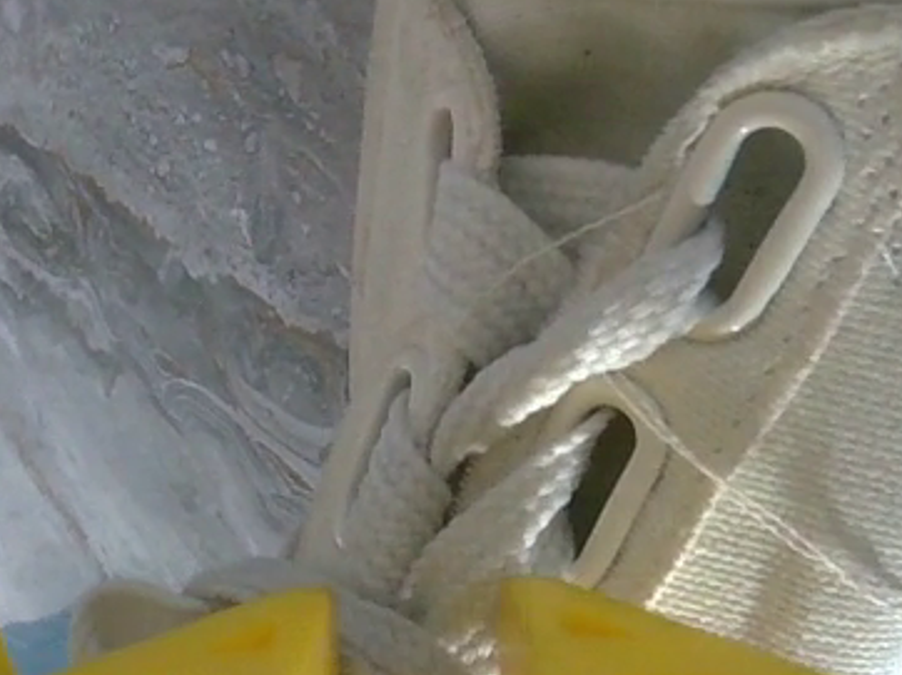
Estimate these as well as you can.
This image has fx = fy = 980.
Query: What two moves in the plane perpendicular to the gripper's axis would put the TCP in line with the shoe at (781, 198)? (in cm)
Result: Shift 3.1 centimeters right and 4.1 centimeters up.
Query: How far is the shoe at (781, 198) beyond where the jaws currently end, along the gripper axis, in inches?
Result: Still 0.4 inches.
